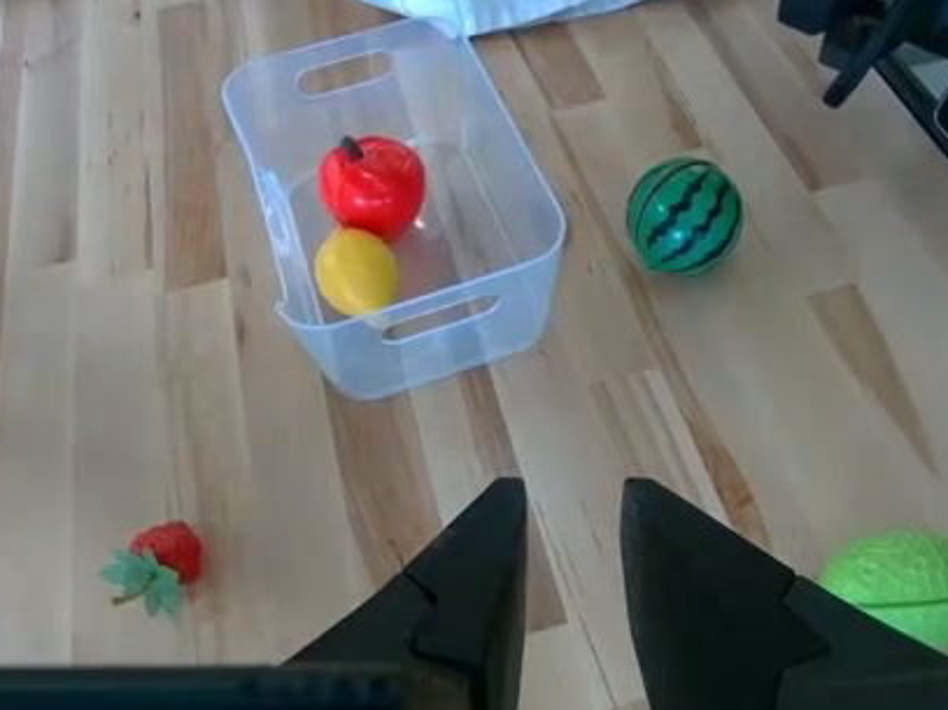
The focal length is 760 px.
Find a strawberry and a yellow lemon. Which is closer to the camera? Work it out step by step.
Strawberry: pixel (157, 566), depth ≈ 33.2 cm
Yellow lemon: pixel (355, 261), depth ≈ 39.1 cm
Compare the depths: 33.2 < 39.1
Answer: strawberry
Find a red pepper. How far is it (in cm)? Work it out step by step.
Location: (369, 168)
Edge pixels: (322, 168), (422, 201)
Apparent size = √((422 - 322)² + (201 - 168)²) = 105 px
Real size ≈ 5.7 cm
Depth = focal length · real size / apparent size = 760 · 5.7 / 105 = 41.3 cm
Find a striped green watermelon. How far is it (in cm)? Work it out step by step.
Location: (685, 215)
Edge pixels: (627, 216), (741, 216)
Apparent size = 741 - 627 = 114 px
Real size ≈ 6.0 cm
Depth = focal length · real size / apparent size = 760 · 6.0 / 114 = 40.0 cm
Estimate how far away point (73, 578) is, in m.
0.360
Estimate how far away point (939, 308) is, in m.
0.414
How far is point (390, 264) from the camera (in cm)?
40.2
